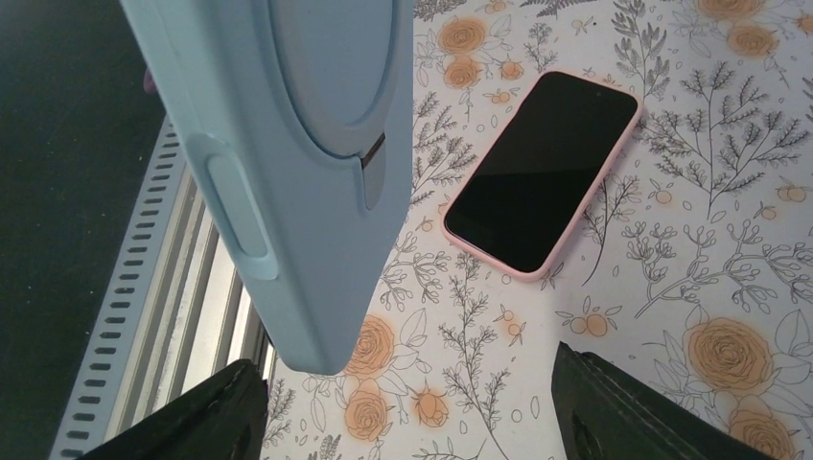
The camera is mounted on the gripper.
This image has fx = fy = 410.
Best lateral move for the gripper to clear the pinkish case seen at (526, 277): left.
Left/right direction to push the pale blue case seen at (283, 76) to the pinkish case seen at (526, 277): right.
toward the pinkish case seen at (526, 277), the camera-relative depth direction for the pale blue case seen at (283, 76): farther
best vertical move in the frame to get closer to the pale blue case seen at (283, 76): up
The way the pale blue case seen at (283, 76) must go, vertically in the frame, to land at the pinkish case seen at (526, 277) is down.
